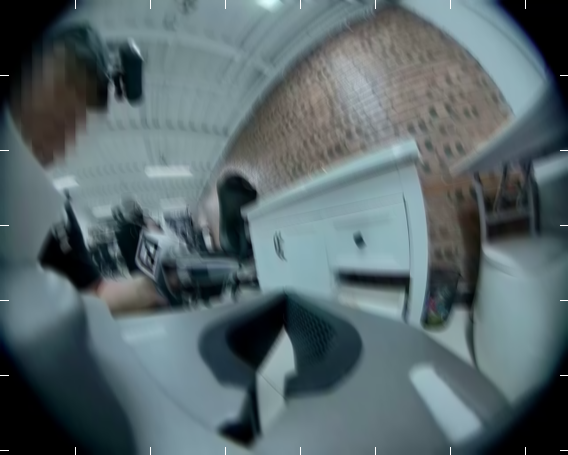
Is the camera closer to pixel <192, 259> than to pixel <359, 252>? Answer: Yes
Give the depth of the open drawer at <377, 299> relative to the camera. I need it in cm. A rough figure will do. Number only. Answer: 40
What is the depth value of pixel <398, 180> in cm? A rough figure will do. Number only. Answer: 29
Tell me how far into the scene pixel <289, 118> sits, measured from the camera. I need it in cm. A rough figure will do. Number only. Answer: 109
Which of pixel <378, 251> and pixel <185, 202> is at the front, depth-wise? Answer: pixel <378, 251>
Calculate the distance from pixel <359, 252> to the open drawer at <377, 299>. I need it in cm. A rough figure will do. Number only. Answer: 20
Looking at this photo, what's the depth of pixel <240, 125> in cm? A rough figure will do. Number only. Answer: 190
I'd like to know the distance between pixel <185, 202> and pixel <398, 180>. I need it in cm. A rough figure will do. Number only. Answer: 542
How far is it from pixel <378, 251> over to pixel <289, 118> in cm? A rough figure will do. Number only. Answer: 136
